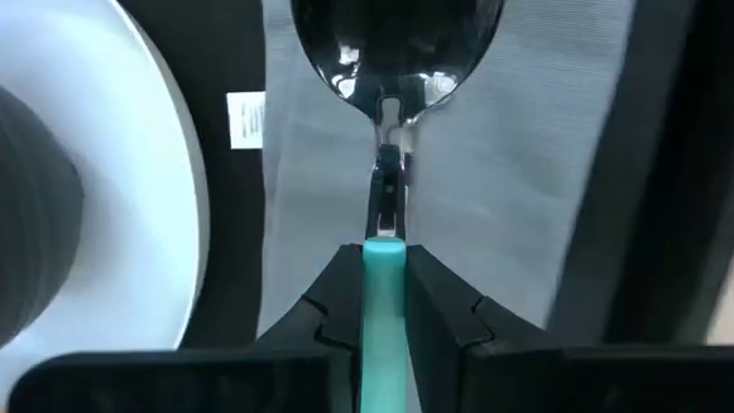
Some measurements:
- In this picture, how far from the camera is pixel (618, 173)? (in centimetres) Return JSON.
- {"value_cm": 15.9}
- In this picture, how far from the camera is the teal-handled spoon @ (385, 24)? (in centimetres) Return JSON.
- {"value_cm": 10.6}
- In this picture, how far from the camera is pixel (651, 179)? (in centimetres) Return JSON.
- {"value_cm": 15.8}
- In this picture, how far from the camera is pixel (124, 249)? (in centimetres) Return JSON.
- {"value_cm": 21.1}
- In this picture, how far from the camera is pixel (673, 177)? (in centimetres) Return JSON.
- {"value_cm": 15.6}
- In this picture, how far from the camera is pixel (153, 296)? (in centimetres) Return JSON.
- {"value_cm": 21.0}
